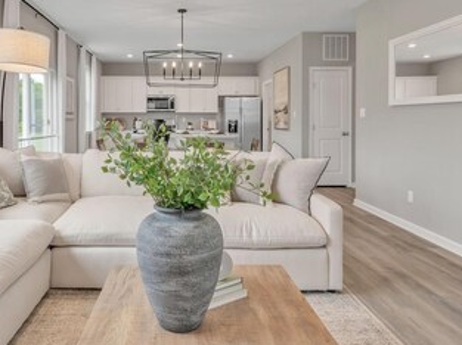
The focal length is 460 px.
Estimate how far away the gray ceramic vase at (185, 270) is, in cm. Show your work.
Edge pixels: (179, 209), (179, 333)
Physical span: about 36.8 cm
Span in the image = 333 - 209 = 124 px
Distance from the camera = focal length * physical span / span in the image = 460 * 36.8 / 124 = 136.5 cm
